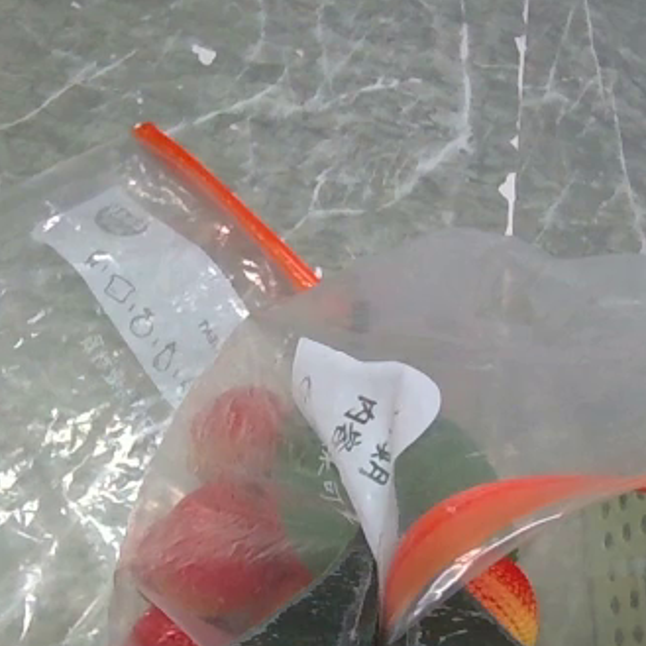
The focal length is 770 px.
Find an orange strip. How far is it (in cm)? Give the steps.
Position in the image: (161, 146)
Endpoints: (140, 124), (315, 285)
Span in pixels = √((315 − 140)² + (285 − 124)²) = 238 px
True span ≈ 11.4 cm
Distance from the camera = focal length × true span / span in pixels = 770 × 11.4 / 238 = 36.9 cm
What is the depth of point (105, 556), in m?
0.291
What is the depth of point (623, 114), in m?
0.504
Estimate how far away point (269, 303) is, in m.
0.352
